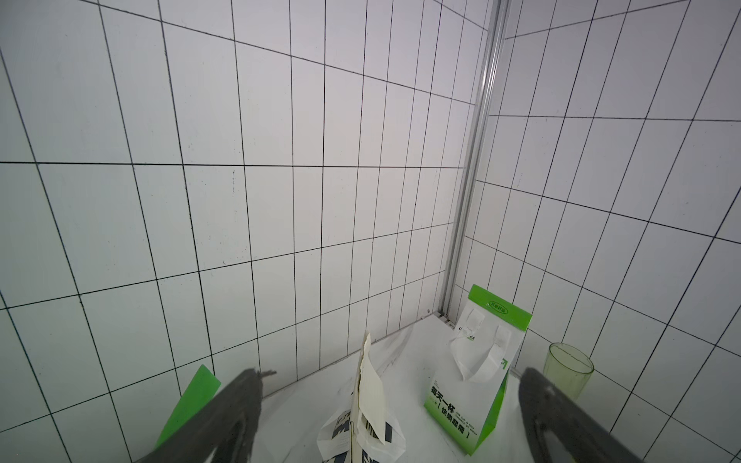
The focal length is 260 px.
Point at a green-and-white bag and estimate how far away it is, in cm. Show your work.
Position in the image: (469, 381)
Opposite edges: (452, 436), (500, 298)
Size in the image = √((500 - 452)² + (436 - 298)²) = 146 px
Actual size ≈ 26.6 cm
Depth = focal length × actual size / size in the image = 260 × 26.6 / 146 = 47.4 cm
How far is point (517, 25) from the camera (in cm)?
62.5
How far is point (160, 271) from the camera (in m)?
0.393
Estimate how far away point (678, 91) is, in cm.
44.3
